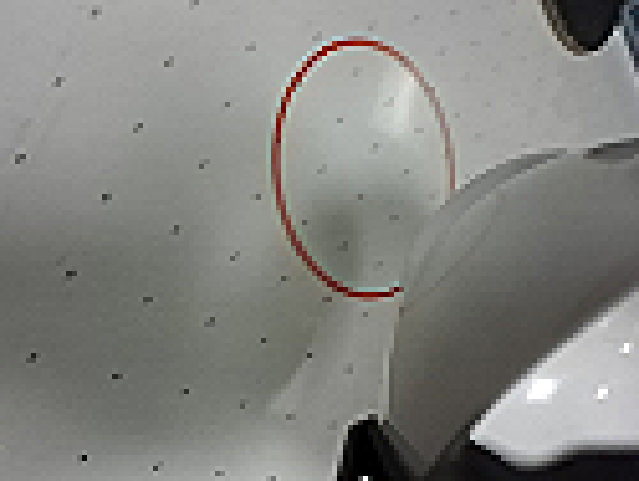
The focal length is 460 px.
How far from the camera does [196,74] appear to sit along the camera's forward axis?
6.69 inches

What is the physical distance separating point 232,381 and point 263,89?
0.116 metres

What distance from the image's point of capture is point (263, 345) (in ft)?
0.618

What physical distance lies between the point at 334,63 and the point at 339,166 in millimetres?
46

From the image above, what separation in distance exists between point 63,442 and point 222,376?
0.055m

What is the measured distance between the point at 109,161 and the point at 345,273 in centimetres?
11.1

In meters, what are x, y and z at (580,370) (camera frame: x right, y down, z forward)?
(0.097, 0.049, 0.172)

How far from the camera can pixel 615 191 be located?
0.085 metres

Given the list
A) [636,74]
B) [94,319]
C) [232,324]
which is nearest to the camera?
[94,319]

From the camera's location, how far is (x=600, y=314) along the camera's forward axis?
72mm

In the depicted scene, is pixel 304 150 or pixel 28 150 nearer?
pixel 28 150

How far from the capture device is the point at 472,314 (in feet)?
0.307

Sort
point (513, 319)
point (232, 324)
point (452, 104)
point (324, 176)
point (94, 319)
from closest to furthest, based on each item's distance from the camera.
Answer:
point (513, 319) → point (94, 319) → point (232, 324) → point (324, 176) → point (452, 104)

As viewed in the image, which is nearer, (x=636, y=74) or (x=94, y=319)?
(x=94, y=319)

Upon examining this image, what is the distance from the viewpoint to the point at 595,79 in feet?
1.292

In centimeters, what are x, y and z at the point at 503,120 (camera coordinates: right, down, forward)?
(12.0, -7.8, 30.2)

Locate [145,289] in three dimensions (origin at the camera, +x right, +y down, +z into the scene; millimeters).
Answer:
(-59, 17, 159)

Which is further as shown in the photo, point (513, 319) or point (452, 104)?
point (452, 104)

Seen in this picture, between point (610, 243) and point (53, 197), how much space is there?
14.5cm

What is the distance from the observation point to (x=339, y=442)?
0.701 ft

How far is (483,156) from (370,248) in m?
0.113

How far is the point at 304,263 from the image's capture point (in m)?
0.201

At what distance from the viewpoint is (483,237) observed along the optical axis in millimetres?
104
